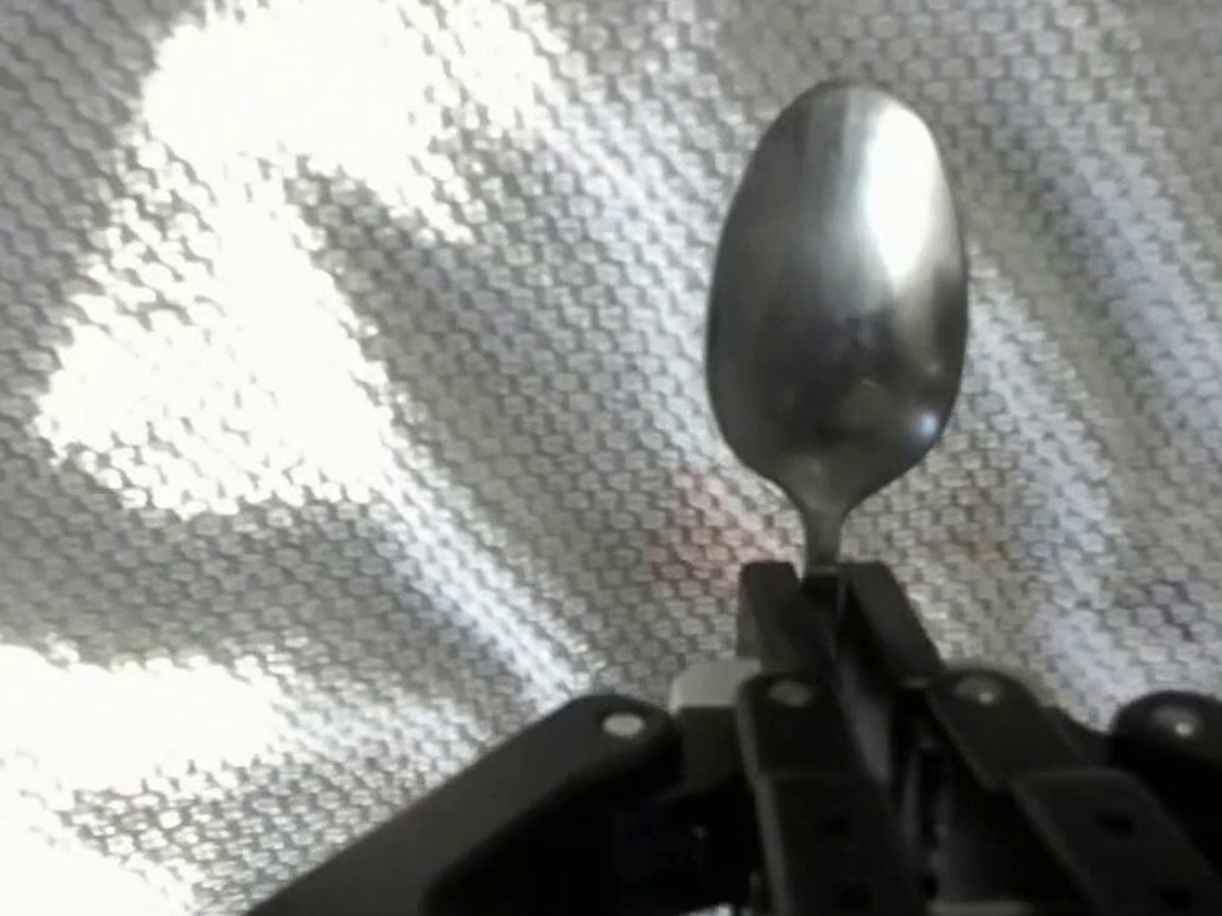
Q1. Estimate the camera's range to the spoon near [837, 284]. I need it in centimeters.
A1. Looks like 15.2 centimeters.

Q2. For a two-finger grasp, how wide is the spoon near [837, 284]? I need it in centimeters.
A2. I'd put it at 3.4 centimeters.

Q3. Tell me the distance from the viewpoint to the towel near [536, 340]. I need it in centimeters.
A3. 19.6 centimeters.

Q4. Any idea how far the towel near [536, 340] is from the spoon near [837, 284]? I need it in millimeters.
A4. That's roughly 61 millimeters.

